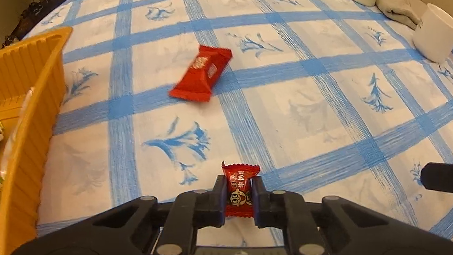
Would the gripper, opening to 6 cm, be too small for the red snack bar?
A: No
B: Yes
A
What depth direction, closer to the camera or farther from it, takes the small red wrapped candy to the red snack bar?
A: closer
B: farther
B
If the robot picked up the small red wrapped candy and carried it over to the red snack bar, would it move up or down in the image?
A: up
B: down
A
